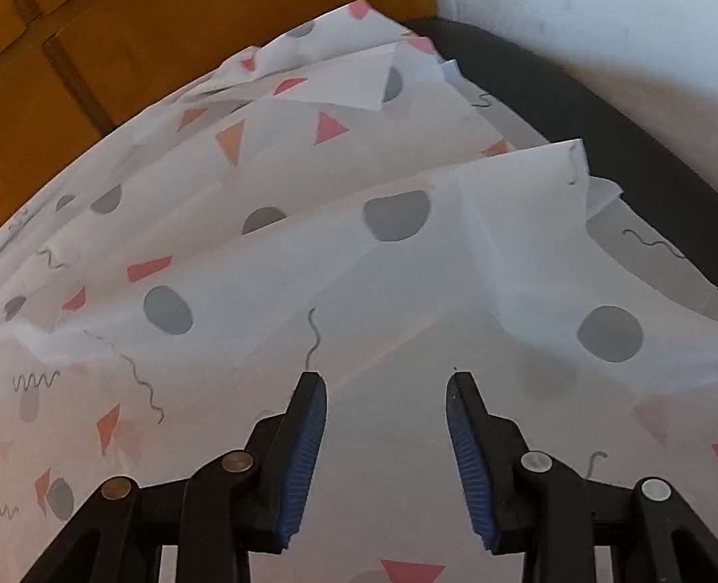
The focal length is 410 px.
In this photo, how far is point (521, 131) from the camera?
26.4cm

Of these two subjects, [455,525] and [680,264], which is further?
[680,264]

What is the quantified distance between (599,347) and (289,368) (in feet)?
0.498

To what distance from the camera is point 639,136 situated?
24.8 cm

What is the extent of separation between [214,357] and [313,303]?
67 millimetres

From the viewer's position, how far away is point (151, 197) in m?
0.268

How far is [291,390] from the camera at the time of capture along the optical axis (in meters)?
0.204

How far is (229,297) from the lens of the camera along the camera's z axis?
207mm

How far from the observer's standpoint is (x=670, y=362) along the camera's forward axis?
148 mm

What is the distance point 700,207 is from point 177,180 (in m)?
0.372

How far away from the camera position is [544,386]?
0.590 feet

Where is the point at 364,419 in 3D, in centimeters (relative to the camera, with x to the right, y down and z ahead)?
(0.2, 6.2, 19.2)

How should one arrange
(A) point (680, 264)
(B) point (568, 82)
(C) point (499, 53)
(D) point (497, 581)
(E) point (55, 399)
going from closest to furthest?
(D) point (497, 581) → (A) point (680, 264) → (E) point (55, 399) → (B) point (568, 82) → (C) point (499, 53)

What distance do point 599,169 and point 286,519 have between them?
0.275 m

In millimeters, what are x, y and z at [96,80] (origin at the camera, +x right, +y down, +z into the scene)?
(-246, -189, 288)

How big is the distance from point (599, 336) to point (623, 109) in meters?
0.239

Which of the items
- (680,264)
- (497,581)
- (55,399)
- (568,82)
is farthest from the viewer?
(568,82)

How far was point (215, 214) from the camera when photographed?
0.271 meters

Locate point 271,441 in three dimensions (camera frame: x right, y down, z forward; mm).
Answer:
(-20, 34, 88)

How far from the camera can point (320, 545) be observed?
0.168 m

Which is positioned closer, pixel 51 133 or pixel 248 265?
pixel 248 265

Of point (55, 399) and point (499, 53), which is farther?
point (499, 53)

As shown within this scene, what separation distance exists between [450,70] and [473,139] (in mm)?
79
